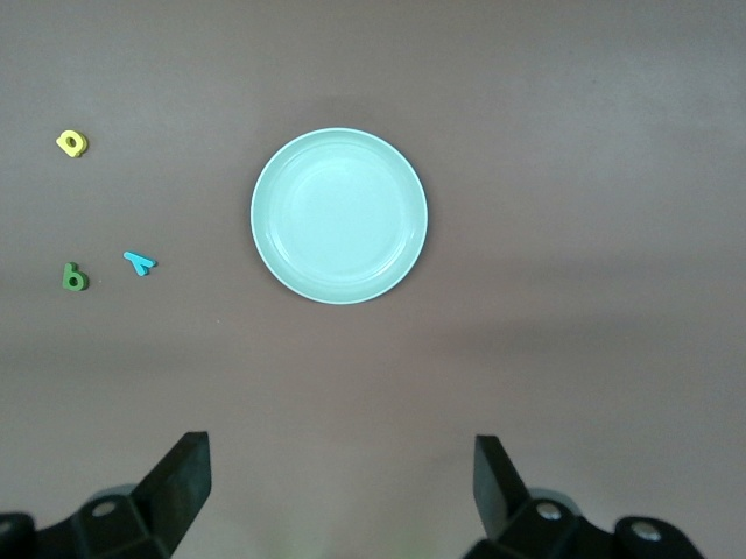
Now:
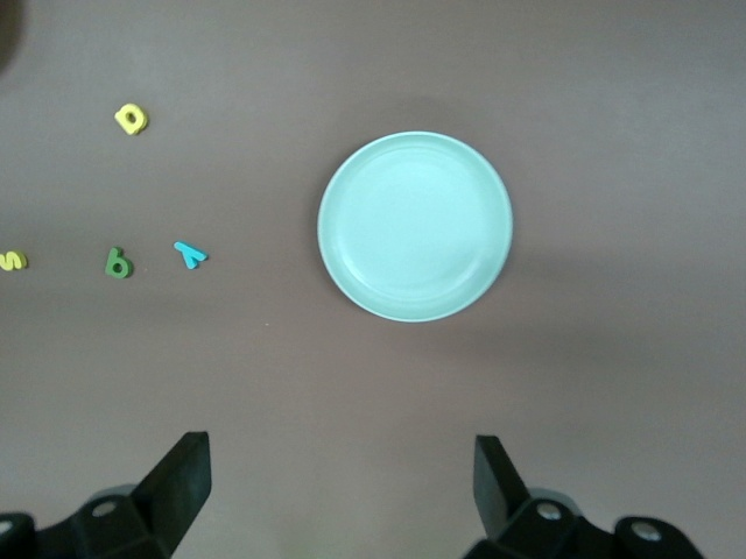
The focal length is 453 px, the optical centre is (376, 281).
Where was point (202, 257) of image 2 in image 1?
[151, 264]
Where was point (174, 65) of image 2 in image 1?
[106, 91]
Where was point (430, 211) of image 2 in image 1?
[354, 200]
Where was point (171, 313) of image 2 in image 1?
[129, 320]
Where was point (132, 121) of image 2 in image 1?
[72, 145]
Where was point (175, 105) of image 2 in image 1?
[111, 127]
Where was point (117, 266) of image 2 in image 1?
[73, 280]
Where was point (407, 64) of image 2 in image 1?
[316, 70]
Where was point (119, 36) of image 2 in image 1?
[53, 69]
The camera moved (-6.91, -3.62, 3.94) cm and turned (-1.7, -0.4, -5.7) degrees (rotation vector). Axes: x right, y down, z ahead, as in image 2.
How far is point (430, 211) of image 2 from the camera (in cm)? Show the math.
In image 1: (354, 200)
Lens distortion: small
With the camera's turn undone = (354, 200) rotated by (1.7, 0.4, 5.7) degrees = (366, 184)
Shift in x = 366 - 430 = -64 px
Pixels from centre = 366 - 376 = -10 px
Depth = (focal length * move right - pixels from centre * move ahead) / shift = (453 * (-6.91) - (-10) * 3.94) / (-64) = (-3130.23 - (-39.4)) / (-64) = -3090.83 / (-64) = 48.3 cm
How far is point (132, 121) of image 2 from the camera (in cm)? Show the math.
In image 1: (72, 145)
Lens distortion: small
With the camera's turn undone = (72, 145) rotated by (1.7, 0.4, 5.7) degrees = (89, 101)
Shift in x = 89 - 132 = -43 px
Pixels from centre = 89 - 376 = -287 px
Depth = (focal length * move right - pixels from centre * move ahead) / shift = (453 * (-6.91) - (-287) * 3.94) / (-43) = (-3130.23 - (-1130.78)) / (-43) = -1999.45 / (-43) = 46.5 cm
